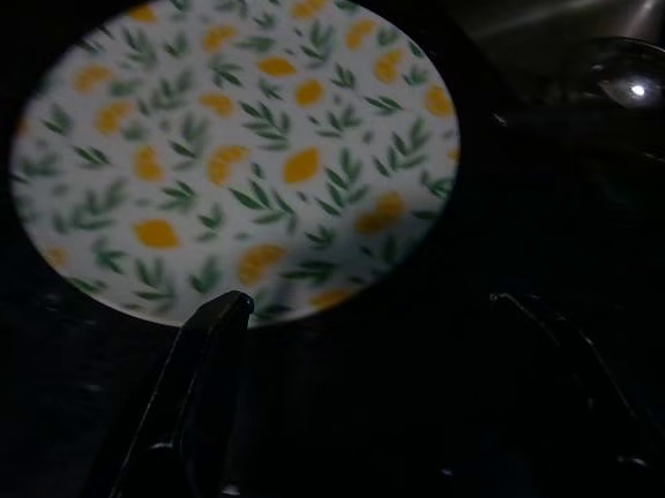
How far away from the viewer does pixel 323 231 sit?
20.3 cm

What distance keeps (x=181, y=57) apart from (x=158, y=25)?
0.087 feet

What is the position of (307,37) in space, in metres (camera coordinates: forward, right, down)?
(0.255, -0.014, -0.115)

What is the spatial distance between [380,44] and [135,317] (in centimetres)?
18.2

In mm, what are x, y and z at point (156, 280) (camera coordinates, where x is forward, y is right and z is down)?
(192, -72, 13)

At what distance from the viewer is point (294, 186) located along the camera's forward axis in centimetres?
21.4

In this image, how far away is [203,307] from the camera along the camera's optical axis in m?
0.100

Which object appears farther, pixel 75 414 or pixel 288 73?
pixel 288 73

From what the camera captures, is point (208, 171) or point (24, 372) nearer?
point (24, 372)

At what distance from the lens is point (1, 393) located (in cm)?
17.6

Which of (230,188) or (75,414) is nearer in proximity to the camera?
(75,414)

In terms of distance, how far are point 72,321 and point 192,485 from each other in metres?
0.147

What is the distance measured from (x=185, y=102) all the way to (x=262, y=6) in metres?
0.076

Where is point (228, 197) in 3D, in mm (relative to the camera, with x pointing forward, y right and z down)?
(211, -47, -23)

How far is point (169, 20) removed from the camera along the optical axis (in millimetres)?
260

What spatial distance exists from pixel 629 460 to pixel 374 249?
0.458 feet

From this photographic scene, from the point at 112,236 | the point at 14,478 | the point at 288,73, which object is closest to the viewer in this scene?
the point at 14,478

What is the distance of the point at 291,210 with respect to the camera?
20.8 cm

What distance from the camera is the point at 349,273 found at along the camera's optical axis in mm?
192

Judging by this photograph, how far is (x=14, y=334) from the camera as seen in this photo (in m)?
0.187

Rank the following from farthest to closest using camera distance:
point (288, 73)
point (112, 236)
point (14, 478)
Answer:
point (288, 73) > point (112, 236) > point (14, 478)

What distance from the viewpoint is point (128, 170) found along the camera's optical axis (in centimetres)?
21.8

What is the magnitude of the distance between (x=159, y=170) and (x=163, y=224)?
3.0cm
